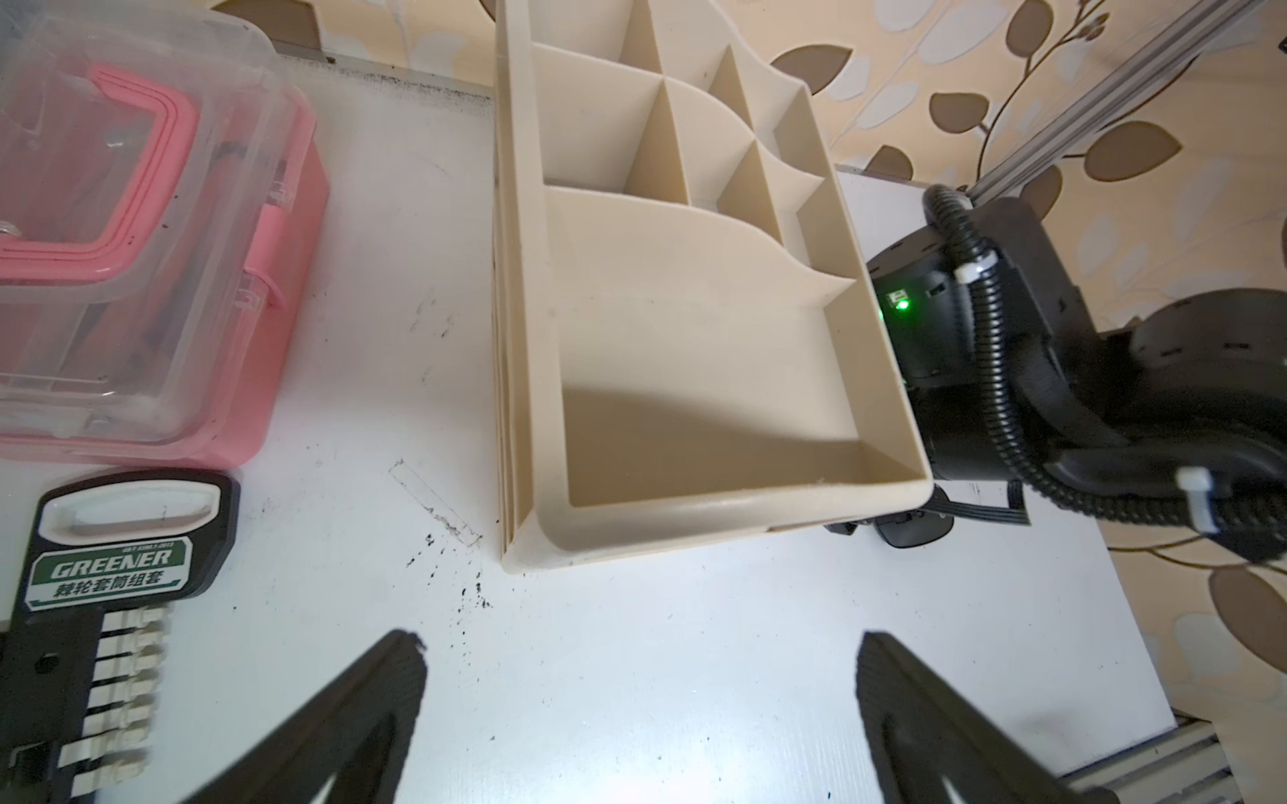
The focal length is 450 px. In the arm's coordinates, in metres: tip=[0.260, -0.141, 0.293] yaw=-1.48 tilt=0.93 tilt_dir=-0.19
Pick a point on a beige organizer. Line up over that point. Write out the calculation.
Beige organizer: at (704, 411)
Where the gripper would land: (513, 623)
Error right in the picture: about 0.045 m
Error up in the picture: about 0.077 m
Picture right, in the arm's axes = (cos(yaw), sin(yaw)) = (cos(-1.48), sin(-1.48)) = (0.091, -0.996)
Picture up, in the arm's axes = (-sin(yaw), cos(yaw)) = (0.996, 0.091)
Move = error right * picture right + error up * picture up = 0.045 * (0.091, -0.996) + 0.077 * (0.996, 0.091) = (0.081, -0.038) m
New position = tip + move = (0.260, -0.141) + (0.081, -0.038) = (0.341, -0.179) m
Distance to move = sqrt(0.081^2 + (-0.038)^2) = 0.089 m
Lined up before moving (within 0.02 m)? 0.089 >= 0.02, so no
